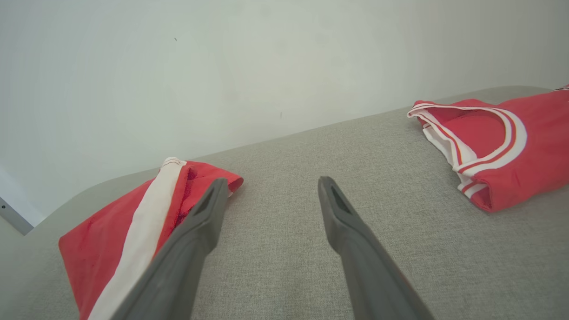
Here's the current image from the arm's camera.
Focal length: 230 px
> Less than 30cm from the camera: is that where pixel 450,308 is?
yes
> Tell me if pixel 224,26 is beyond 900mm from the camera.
no
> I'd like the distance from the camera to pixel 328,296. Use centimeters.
16.5cm from the camera.
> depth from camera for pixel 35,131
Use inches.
I'd estimate 29.3in.
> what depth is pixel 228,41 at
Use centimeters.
Around 55.1cm.
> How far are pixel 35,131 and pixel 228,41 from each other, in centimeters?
About 77.1cm apart.
